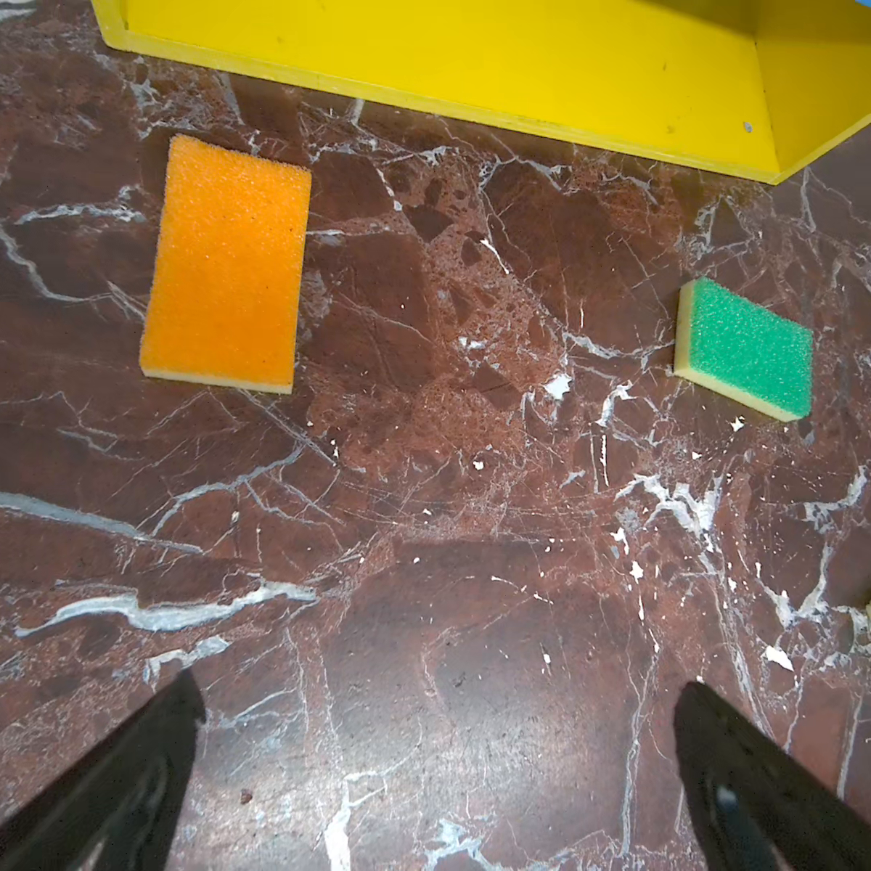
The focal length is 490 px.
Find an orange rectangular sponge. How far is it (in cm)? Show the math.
Position in the image: (226, 285)
Opposite edges: (214, 384), (245, 154)
Apparent size = sqrt((245 - 214)**2 + (384 - 154)**2) = 232 px
Physical size ~ 11.7 cm
Distance from the camera = focal length * physical size / apparent size = 490 * 11.7 / 232 = 24.7 cm
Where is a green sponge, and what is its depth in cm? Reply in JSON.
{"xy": [744, 352], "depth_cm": 35.7}
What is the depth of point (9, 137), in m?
0.241
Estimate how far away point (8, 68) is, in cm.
24.6
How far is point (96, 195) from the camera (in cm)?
25.0
